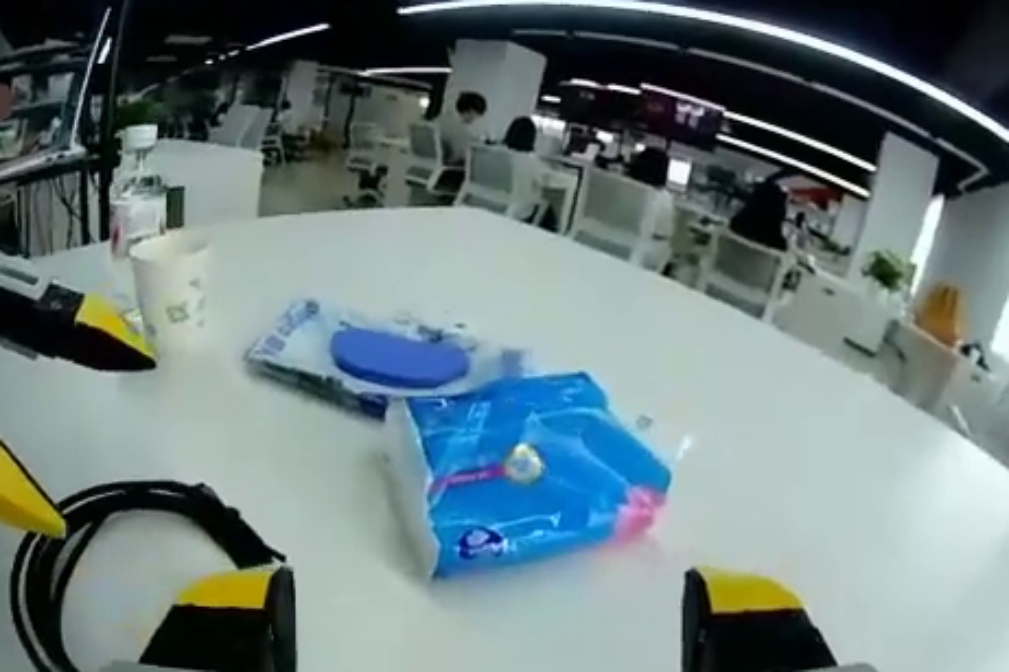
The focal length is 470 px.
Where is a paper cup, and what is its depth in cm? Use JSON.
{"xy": [167, 263], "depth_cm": 28.2}
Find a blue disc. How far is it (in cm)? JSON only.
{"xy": [386, 360], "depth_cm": 34.8}
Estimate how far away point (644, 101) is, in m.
2.877
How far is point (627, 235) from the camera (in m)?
2.465
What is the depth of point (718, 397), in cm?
44.4
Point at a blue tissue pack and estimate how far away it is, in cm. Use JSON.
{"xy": [513, 471], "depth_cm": 21.3}
